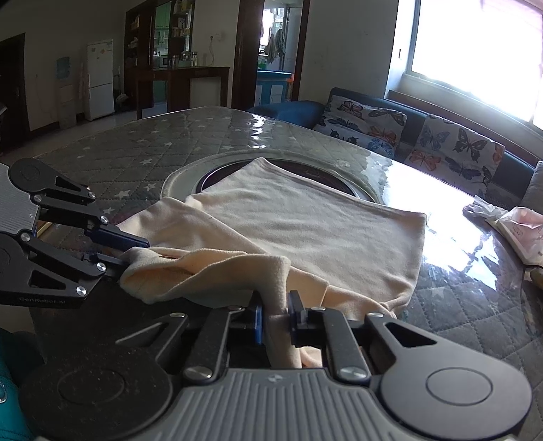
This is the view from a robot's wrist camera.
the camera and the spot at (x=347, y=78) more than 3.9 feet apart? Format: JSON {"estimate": true}
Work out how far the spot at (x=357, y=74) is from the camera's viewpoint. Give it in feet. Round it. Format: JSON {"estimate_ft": 6}
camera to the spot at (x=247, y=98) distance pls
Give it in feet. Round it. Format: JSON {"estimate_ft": 9}
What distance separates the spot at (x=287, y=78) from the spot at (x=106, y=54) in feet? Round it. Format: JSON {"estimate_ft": 10}
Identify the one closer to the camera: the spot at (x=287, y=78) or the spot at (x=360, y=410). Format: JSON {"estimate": "spot at (x=360, y=410)"}
